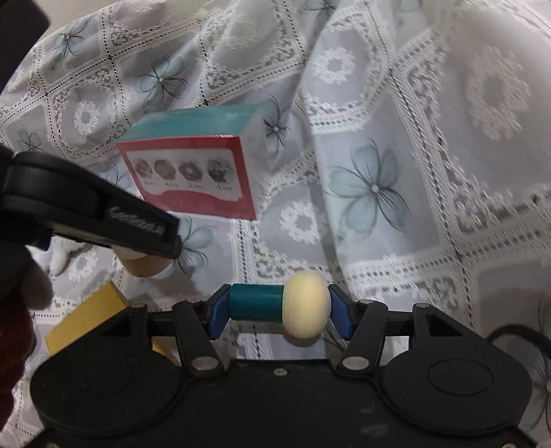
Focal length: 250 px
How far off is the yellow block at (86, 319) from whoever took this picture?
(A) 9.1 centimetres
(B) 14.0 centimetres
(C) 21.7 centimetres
B
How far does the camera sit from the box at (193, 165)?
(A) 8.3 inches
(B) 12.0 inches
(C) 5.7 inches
A
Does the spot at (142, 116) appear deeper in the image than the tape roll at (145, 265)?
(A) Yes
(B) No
A
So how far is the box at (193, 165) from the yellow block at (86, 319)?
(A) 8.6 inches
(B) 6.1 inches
B
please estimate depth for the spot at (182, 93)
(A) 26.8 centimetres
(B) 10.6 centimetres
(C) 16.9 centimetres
A
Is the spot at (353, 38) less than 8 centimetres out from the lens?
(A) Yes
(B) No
B
